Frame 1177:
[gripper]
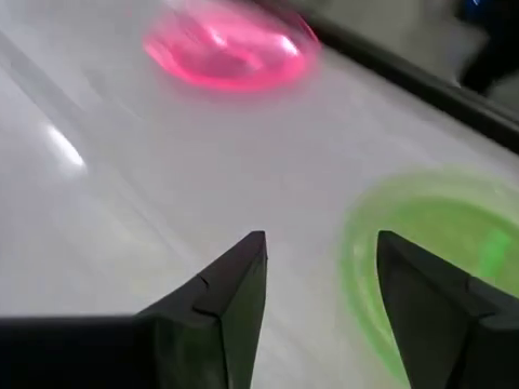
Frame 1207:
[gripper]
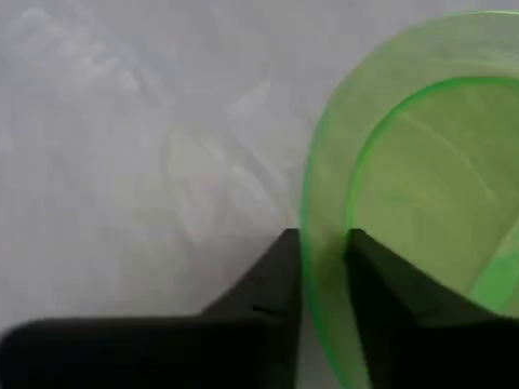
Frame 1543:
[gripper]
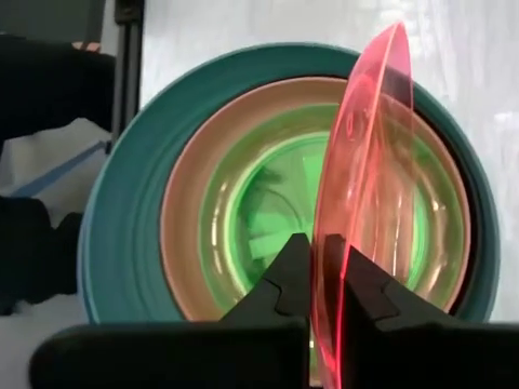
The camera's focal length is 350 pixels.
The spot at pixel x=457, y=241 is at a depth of 18.9 cm.
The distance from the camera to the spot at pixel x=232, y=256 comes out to 21.5 cm.
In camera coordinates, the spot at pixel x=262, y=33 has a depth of 28.5 cm.
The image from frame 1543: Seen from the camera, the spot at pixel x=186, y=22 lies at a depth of 30.4 cm.
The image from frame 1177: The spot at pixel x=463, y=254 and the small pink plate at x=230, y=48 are 28.7 cm apart.
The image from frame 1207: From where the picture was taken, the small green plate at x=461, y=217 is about 10.9 cm away.
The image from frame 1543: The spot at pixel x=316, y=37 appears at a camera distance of 27.4 cm.
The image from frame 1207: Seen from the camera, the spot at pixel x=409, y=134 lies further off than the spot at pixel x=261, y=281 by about 4.2 cm.
